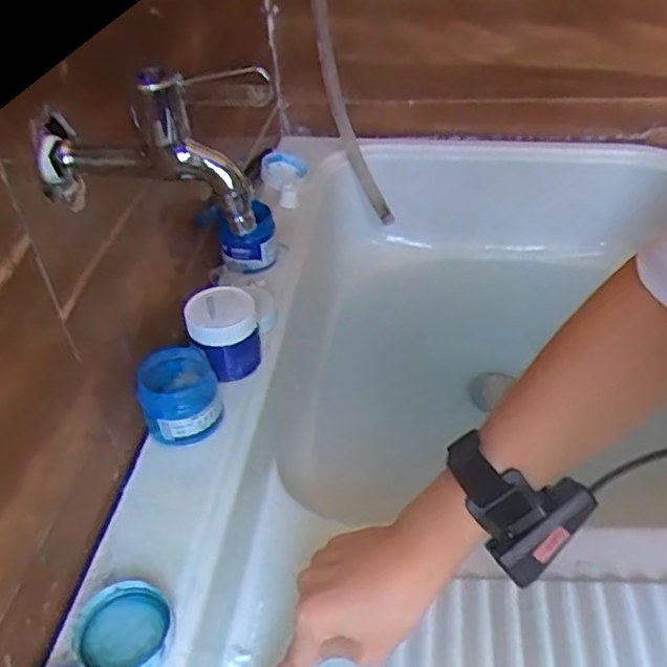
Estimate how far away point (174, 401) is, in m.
0.47
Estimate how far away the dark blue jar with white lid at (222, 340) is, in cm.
54.3
